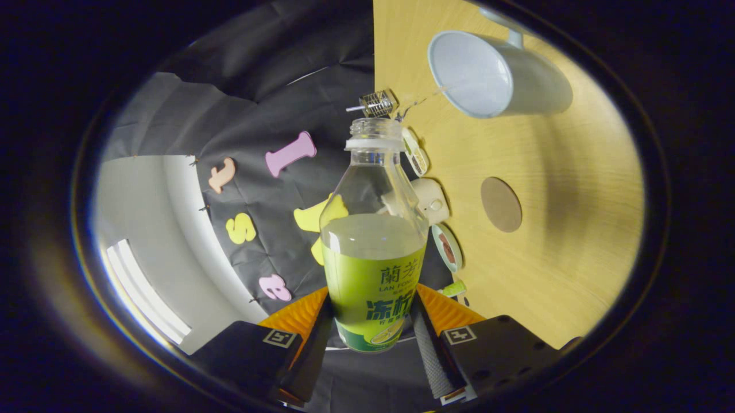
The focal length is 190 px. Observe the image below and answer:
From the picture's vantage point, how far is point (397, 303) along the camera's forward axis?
0.294 ft

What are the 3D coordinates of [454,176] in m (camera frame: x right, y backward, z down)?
(0.227, -0.472, -0.108)

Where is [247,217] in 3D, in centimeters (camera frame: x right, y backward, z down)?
(-72.6, -88.9, 5.0)

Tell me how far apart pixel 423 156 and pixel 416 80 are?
0.293 m

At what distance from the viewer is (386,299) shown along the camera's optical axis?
85mm

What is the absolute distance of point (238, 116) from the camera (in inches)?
28.54

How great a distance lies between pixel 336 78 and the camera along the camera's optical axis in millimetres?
685

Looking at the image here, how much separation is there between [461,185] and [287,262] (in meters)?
0.963

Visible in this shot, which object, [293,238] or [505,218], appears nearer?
[505,218]

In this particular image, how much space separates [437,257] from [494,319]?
2.650ft

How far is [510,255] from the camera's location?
1.004ft

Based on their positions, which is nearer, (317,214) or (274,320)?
(274,320)

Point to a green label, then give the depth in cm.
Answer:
(367,275), 7.8 cm

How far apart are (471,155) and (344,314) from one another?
15.13 inches

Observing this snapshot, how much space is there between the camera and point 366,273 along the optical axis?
0.078 m

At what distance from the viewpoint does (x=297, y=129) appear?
2.575 ft

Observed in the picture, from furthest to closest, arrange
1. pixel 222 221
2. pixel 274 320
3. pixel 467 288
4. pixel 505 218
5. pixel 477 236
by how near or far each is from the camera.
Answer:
pixel 222 221 → pixel 467 288 → pixel 477 236 → pixel 505 218 → pixel 274 320

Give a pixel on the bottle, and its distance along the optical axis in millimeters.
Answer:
[372, 229], 78 millimeters

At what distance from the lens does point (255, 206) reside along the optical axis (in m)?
0.879

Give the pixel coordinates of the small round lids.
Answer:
(447, 246)

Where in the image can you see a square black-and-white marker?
(279, 338)
